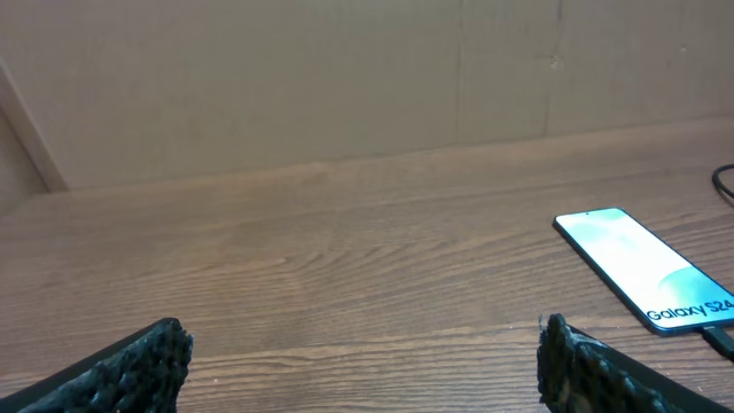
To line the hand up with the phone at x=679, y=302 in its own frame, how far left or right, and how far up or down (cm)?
The gripper should go 24.2 cm right and 12.0 cm down.
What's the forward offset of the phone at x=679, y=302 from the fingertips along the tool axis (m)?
That'd be 0.155 m.
